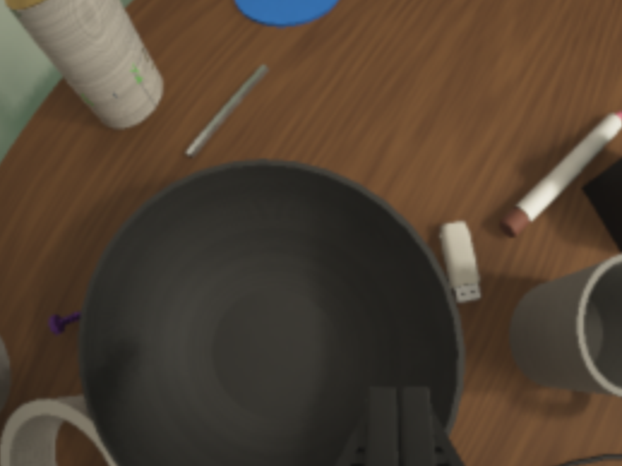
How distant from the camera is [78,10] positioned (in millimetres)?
179

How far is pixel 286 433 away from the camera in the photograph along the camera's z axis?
22.7 cm

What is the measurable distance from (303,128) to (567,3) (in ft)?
0.859

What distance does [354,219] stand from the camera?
0.722ft

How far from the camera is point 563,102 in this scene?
27.4 cm

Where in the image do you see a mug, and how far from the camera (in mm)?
(615, 332), 212 mm

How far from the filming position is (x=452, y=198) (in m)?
0.260

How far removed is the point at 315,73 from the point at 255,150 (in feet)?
0.226

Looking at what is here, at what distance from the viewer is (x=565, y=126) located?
0.268 meters

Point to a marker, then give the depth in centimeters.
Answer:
(560,176), 24.5 centimeters

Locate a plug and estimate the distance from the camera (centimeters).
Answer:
[459, 260], 24.0 centimeters

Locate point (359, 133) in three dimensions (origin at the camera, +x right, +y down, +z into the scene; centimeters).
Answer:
(3.0, -6.4, 27.5)

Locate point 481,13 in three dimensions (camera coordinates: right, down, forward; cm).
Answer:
(12.9, -17.5, 29.8)

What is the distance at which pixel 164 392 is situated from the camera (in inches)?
8.81

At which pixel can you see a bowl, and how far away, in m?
(258, 342), 0.242 m

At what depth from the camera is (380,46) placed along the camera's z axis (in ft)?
0.958
